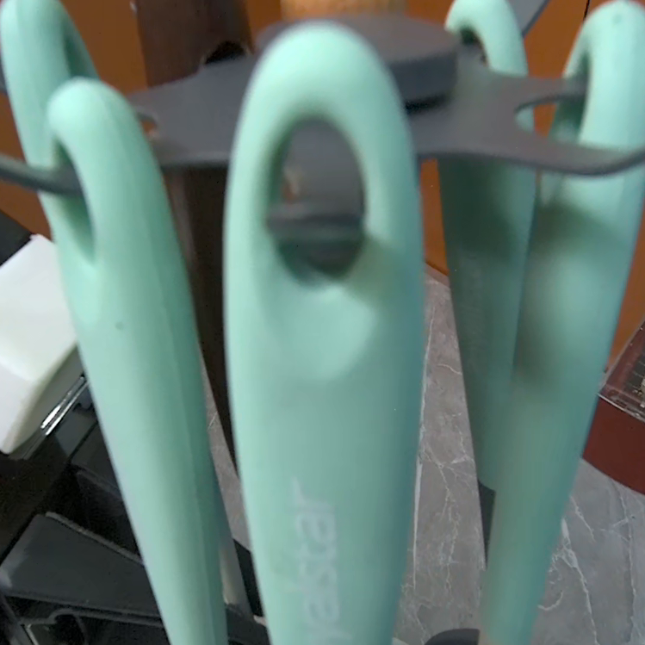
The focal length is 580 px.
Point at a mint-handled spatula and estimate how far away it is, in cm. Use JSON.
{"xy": [73, 115], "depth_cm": 5.8}
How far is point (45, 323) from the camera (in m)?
0.111
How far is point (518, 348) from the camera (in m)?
0.091
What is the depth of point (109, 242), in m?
0.063
